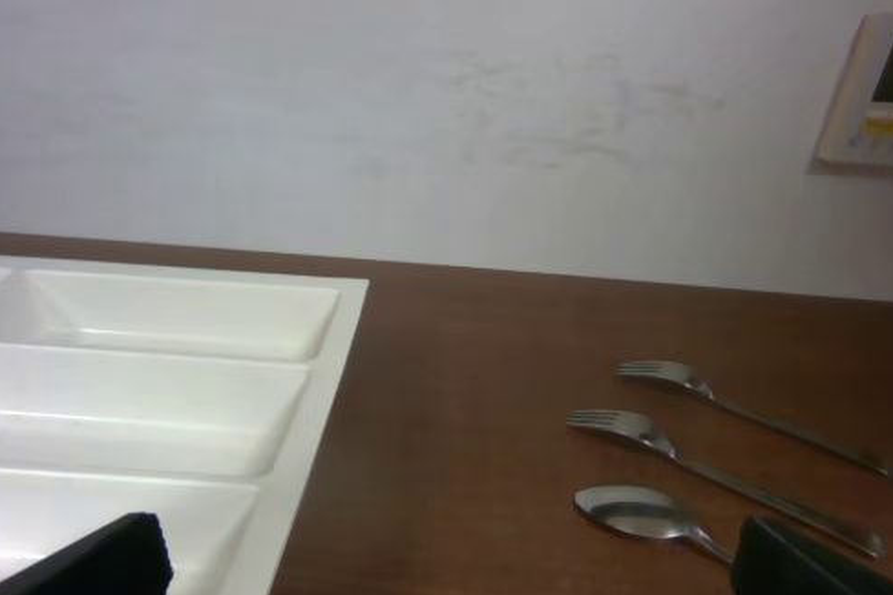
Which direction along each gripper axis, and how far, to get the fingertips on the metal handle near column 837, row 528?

Go 22 cm to the right, 17 cm down and 18 cm forward.

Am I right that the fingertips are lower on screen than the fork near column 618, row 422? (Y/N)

Y.

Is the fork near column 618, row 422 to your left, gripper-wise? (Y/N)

N.

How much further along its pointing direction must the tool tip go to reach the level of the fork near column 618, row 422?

26 cm ahead.

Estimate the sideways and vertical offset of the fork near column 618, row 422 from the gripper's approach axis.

In the gripper's frame, pointing the fingers straight at the fork near column 618, row 422 calls for a shift of 11 cm to the right and 15 cm down.

